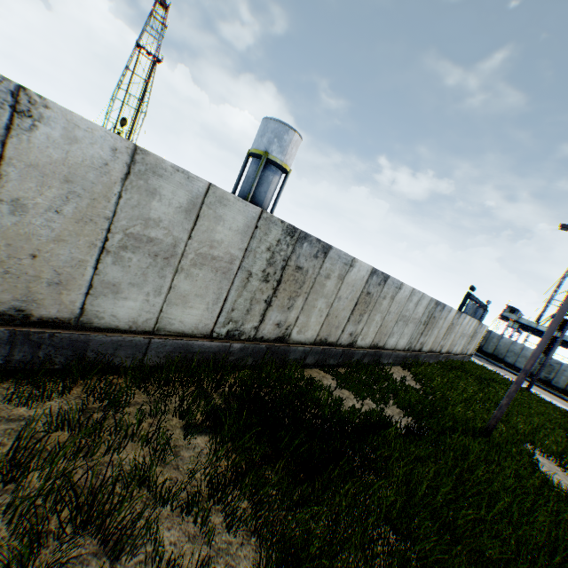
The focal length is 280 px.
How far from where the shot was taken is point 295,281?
714cm

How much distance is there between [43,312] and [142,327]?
1409mm

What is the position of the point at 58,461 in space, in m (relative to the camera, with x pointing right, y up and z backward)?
(-2.34, -1.84, -2.94)

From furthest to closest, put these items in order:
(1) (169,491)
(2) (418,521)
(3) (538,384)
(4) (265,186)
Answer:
(3) (538,384) > (4) (265,186) > (2) (418,521) > (1) (169,491)

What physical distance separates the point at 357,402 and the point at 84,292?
718 cm

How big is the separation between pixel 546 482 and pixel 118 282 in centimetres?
1194

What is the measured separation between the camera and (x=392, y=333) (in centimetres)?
1227

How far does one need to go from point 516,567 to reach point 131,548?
5.14 metres

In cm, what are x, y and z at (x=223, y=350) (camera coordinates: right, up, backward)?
(-139, -151, -647)

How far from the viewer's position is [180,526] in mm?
3240

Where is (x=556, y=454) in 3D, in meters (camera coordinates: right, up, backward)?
(10.05, -6.29, -10.46)

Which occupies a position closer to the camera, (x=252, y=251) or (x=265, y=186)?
(x=252, y=251)

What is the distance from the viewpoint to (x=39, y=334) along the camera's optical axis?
162 inches

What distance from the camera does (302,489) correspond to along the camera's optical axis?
400cm

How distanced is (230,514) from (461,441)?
6940 mm

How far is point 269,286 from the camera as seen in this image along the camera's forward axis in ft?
21.8

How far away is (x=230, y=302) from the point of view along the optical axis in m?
6.11

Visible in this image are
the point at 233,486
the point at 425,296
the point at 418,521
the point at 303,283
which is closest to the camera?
the point at 233,486

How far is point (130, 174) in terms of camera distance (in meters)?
4.09

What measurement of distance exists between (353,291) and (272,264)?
11.9ft

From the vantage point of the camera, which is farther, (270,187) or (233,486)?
(270,187)

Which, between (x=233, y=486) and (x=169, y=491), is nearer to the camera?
(x=169, y=491)

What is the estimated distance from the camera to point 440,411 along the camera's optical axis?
9.81 meters
